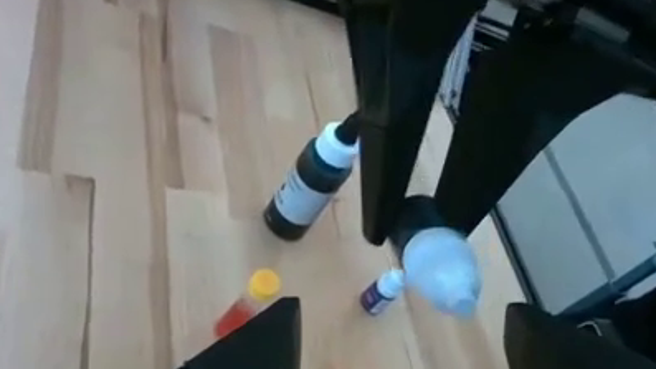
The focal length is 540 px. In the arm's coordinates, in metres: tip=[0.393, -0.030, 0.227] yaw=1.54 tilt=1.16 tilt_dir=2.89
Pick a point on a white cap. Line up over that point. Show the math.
White cap: pixel (438, 270)
Going straight down, the gripper lands: below the picture
Gap right in the picture ≈ 0.009 m
Gap up in the picture ≈ 0.014 m
Picture right, in the arm's axes = (cos(yaw), sin(yaw)) = (cos(1.54), sin(1.54)) = (0.031, 1.000)
Picture up, in the arm's axes = (-sin(yaw), cos(yaw)) = (-1.000, 0.031)
Move = gap right · picture right + gap up · picture up = 0.009 · (0.031, 1.000) + 0.014 · (-1.000, 0.031) = (-0.014, 0.009) m
New position = tip + move = (0.393, -0.030) + (-0.014, 0.009) = (0.379, -0.021) m
Length of the move = √((-0.014)² + 0.009²) = 0.017 m
Already lined up (within 0.02 m)? 0.017 < 0.02, so yes
